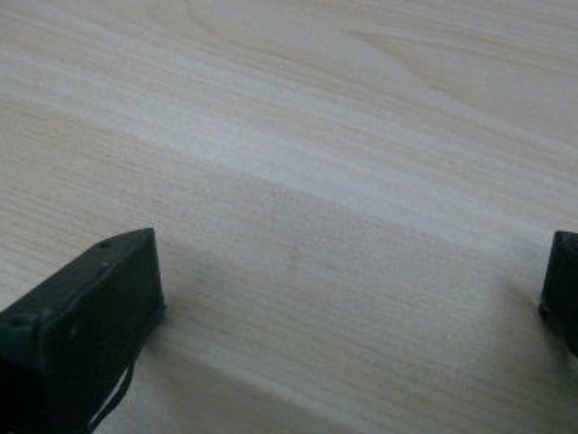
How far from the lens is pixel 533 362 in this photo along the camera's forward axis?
8.9 cm

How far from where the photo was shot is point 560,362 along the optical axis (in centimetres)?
8.8

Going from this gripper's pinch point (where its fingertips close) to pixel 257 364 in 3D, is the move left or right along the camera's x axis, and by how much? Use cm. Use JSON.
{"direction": "left", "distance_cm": 2.4}

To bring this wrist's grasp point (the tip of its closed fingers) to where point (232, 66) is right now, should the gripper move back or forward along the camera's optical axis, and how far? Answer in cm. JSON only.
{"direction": "forward", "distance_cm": 2.6}

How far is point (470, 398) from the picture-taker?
3.40 inches

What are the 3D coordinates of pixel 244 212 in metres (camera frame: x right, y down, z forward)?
(-0.012, -0.001, 0.112)

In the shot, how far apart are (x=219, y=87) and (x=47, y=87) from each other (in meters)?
0.06

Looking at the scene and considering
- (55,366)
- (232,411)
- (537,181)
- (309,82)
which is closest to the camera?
(55,366)

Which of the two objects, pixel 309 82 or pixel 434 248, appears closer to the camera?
pixel 434 248

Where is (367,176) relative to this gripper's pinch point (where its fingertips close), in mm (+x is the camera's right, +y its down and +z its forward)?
(7, -18, 3)

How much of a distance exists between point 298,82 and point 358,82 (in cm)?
2.0

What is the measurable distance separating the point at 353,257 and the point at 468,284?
3.0cm

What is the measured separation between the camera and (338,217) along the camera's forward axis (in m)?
0.11

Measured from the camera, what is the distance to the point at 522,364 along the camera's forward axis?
0.291ft

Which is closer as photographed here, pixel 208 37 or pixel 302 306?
pixel 302 306

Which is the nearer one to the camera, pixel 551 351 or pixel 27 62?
pixel 551 351

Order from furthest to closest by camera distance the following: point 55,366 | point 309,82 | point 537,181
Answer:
point 309,82 → point 537,181 → point 55,366

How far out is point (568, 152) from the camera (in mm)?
114

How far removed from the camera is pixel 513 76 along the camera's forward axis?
129 millimetres

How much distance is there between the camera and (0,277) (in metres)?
0.11

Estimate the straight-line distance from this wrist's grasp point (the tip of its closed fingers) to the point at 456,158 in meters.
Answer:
0.04

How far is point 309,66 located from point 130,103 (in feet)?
0.20

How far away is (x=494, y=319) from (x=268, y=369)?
5.7cm

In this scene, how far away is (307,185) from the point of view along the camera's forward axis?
11.4cm

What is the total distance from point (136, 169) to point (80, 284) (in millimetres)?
64

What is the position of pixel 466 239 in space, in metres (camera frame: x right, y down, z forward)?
(0.049, 0.006, 0.104)

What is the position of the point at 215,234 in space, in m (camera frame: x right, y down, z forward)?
(-0.020, 0.005, 0.109)
